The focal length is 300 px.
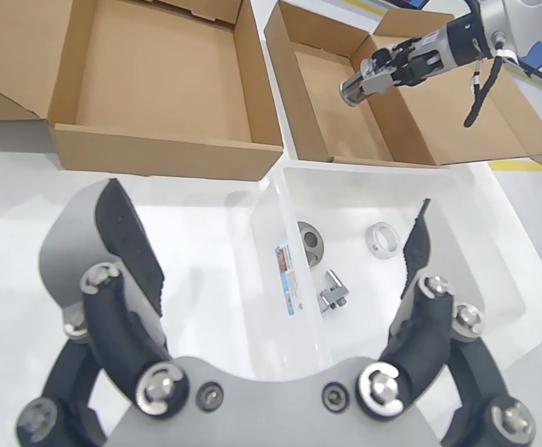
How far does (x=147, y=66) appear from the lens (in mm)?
365

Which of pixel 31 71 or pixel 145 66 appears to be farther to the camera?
pixel 145 66

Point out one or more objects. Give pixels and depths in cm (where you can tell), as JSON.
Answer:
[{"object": "small bracket", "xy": [333, 290], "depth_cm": 35.1}, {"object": "flanged disc", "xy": [309, 241]}, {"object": "white ring", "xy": [384, 236]}, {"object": "clear plastic tray", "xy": [462, 268]}]

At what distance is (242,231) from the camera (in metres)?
0.34

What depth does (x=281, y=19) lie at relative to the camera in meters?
0.44

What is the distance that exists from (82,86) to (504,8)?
0.46 m

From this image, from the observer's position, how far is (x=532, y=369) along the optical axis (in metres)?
1.30

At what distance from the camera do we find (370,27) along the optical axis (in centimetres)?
191.5

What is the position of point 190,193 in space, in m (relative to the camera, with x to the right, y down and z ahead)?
(-0.090, -0.033, 0.330)

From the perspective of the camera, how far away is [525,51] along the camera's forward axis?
0.925 ft

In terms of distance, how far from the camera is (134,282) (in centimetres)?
8.9

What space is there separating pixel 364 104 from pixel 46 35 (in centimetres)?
49.2

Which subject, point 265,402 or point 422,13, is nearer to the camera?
point 265,402

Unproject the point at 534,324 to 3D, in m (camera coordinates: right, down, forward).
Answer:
(0.446, 0.173, 0.512)

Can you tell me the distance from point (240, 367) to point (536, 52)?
4597 mm

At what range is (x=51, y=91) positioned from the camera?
0.762 ft

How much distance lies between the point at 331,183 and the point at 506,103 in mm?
452
